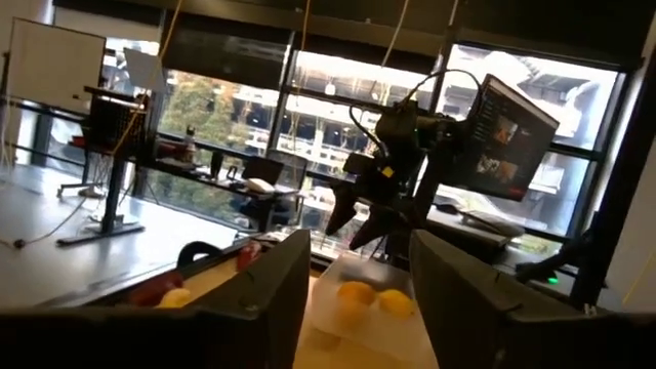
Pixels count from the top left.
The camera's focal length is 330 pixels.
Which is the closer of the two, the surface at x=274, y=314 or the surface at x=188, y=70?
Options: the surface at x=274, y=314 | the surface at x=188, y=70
the surface at x=274, y=314
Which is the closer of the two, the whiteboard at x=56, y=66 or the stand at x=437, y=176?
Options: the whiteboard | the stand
the stand
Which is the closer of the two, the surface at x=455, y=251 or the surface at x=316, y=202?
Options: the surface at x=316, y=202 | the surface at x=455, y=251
the surface at x=455, y=251
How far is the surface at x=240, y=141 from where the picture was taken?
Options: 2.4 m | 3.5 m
3.5 m
